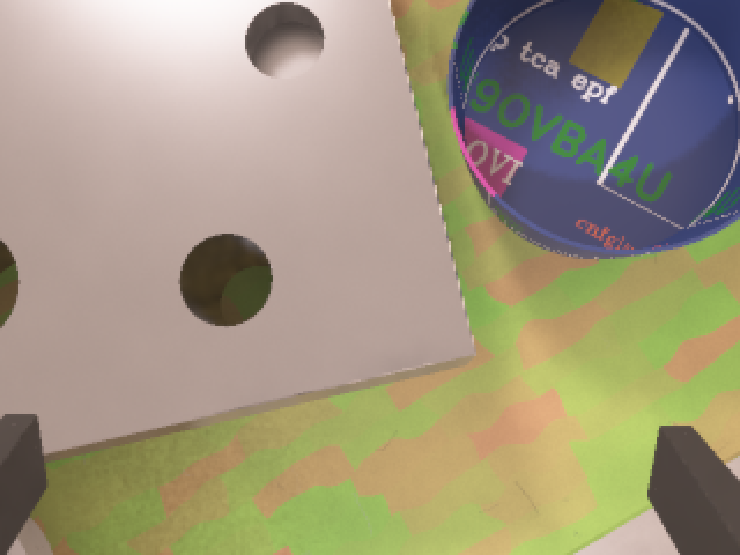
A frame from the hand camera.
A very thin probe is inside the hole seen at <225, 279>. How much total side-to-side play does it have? 3 cm.
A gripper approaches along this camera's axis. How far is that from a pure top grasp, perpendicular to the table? 10 degrees.
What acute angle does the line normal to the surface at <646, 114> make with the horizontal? 90 degrees.
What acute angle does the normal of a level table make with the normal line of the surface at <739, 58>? 81 degrees.
